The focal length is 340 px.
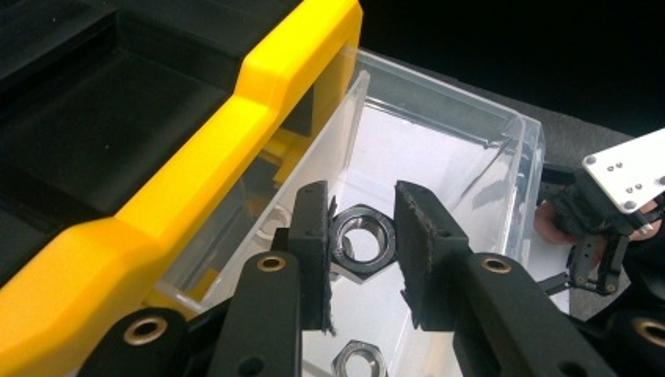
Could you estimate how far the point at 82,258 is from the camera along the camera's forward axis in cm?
6.7

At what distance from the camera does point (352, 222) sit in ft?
0.297

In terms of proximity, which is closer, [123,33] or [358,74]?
[123,33]

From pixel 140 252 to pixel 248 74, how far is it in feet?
0.195

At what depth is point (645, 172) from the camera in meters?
0.270

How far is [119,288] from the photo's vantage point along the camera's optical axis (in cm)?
6.9

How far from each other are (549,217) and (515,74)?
1147mm

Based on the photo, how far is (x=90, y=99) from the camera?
100 millimetres

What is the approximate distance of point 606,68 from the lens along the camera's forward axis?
1.154 metres

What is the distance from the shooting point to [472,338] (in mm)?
66

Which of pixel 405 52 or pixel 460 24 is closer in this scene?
pixel 460 24

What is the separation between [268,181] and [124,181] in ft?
0.398

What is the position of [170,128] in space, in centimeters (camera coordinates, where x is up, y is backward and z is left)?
(1.7, -9.6, 4.6)

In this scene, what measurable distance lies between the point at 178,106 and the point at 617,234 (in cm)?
36.8

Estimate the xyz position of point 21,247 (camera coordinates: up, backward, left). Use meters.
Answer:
(-0.012, -0.067, 0.062)

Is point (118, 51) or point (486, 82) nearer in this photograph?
point (118, 51)

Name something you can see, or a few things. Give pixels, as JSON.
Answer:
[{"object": "steel hex nut", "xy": [363, 239]}, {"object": "clear drawer", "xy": [469, 148]}]

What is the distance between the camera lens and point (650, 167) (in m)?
0.270
